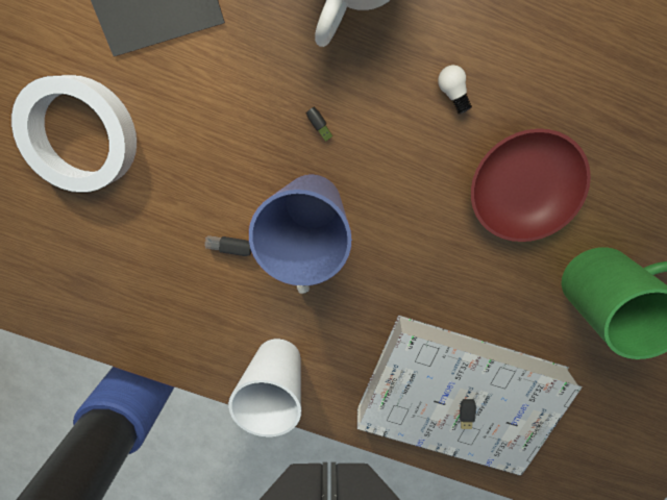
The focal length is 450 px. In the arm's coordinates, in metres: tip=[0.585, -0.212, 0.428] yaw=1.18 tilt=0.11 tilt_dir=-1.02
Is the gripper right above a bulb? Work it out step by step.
Bulb: pixel (454, 86)
Where the gripper would land: (352, 157)
Offset right in the image ≈ 0.085 m
Offset up in the image ≈ 0.064 m
Image right, in the arm's axes = (cos(yaw), sin(yaw)) = (cos(1.18), sin(1.18)) = (0.381, 0.925)
Image up, in the arm's axes = (-sin(yaw), cos(yaw)) = (-0.925, 0.381)
Move = offset right × image right + offset up × image up = 0.085 × (0.381, 0.925) + 0.064 × (-0.925, 0.381) = (-0.027, 0.103) m
Goal = tip + move = (0.585, -0.212) + (-0.027, 0.103) = (0.558, -0.109) m
Distance to move = √((-0.027)² + 0.103²) = 0.106 m
Lined up (within 0.02 m)? 0.106 ≥ 0.02, so no
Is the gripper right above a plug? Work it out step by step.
Plug: pixel (319, 123)
Where the gripper would land: (352, 157)
Offset right in the image ≈ -0.031 m
Offset up in the image ≈ 0.033 m
Image right, in the arm's axes = (cos(yaw), sin(yaw)) = (cos(1.18), sin(1.18)) = (0.381, 0.925)
Image up, in the arm's axes = (-sin(yaw), cos(yaw)) = (-0.925, 0.381)
Move = offset right × image right + offset up × image up = -0.031 × (0.381, 0.925) + 0.033 × (-0.925, 0.381) = (-0.042, -0.016) m
Goal = tip + move = (0.585, -0.212) + (-0.042, -0.016) = (0.543, -0.228) m
Distance to move = √((-0.042)² + (-0.016)²) = 0.045 m
Lined up (within 0.02 m)? 0.045 ≥ 0.02, so no
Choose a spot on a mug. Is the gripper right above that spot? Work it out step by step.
Mug: pixel (612, 286)
Where the gripper would land: (352, 157)
Offset right in the image ≈ 0.229 m
Offset up in the image ≈ -0.097 m
Image right, in the arm's axes = (cos(yaw), sin(yaw)) = (cos(1.18), sin(1.18)) = (0.381, 0.925)
Image up, in the arm's axes = (-sin(yaw), cos(yaw)) = (-0.925, 0.381)
Move = offset right × image right + offset up × image up = 0.229 × (0.381, 0.925) + (-0.097) × (-0.925, 0.381) = (0.177, 0.175) m
Goal = tip + move = (0.585, -0.212) + (0.177, 0.175) = (0.762, -0.037) m
Distance to move = √(0.177² + 0.175²) = 0.249 m
Lined up (within 0.02 m)? 0.249 ≥ 0.02, so no
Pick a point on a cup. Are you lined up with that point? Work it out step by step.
Cup: pixel (301, 232)
Where the gripper would land: (352, 157)
Offset right in the image ≈ -0.050 m
Offset up in the image ≈ -0.071 m
Image right, in the arm's axes = (cos(yaw), sin(yaw)) = (cos(1.18), sin(1.18)) = (0.381, 0.925)
Image up, in the arm's axes = (-sin(yaw), cos(yaw)) = (-0.925, 0.381)
Move = offset right × image right + offset up × image up = -0.050 × (0.381, 0.925) + (-0.071) × (-0.925, 0.381) = (0.047, -0.073) m
Goal = tip + move = (0.585, -0.212) + (0.047, -0.073) = (0.632, -0.285) m
Distance to move = √(0.047² + (-0.073)²) = 0.087 m
Lined up (within 0.02 m)? 0.087 ≥ 0.02, so no
